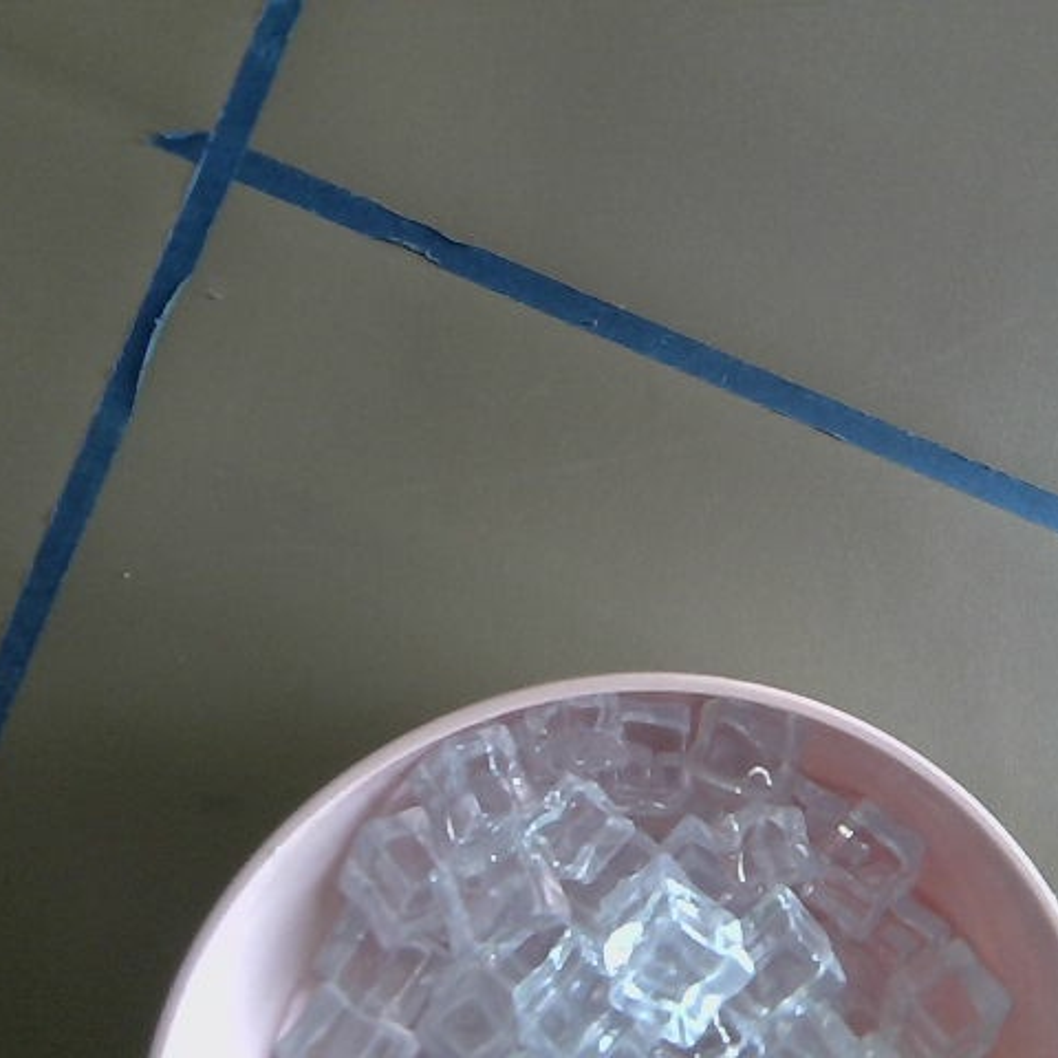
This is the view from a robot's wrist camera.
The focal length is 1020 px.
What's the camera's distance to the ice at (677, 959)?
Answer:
About 25 cm
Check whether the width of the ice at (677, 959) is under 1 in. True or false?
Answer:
False
